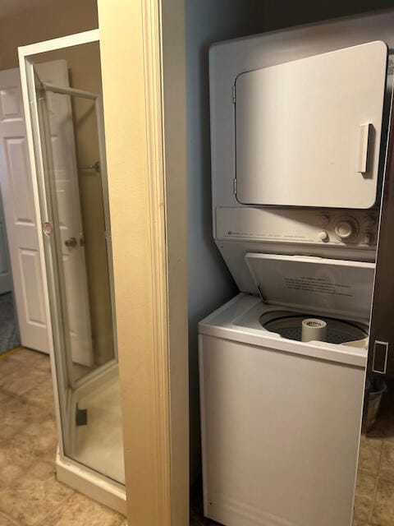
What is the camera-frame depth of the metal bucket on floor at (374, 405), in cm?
111.9
